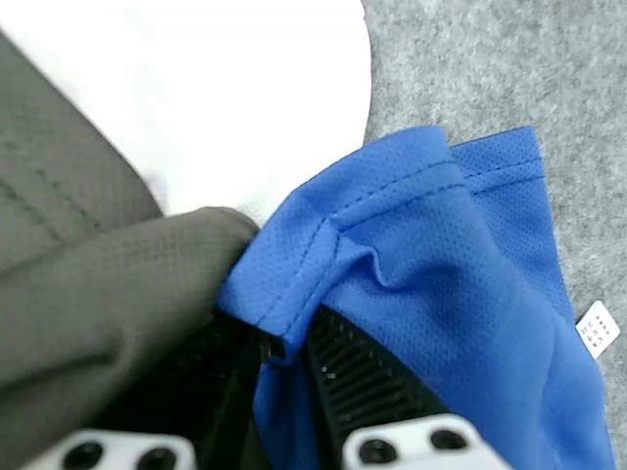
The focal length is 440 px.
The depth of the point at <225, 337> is 108 mm.
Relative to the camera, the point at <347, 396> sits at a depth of 89 mm.
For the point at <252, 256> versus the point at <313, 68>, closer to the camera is the point at <252, 256>.
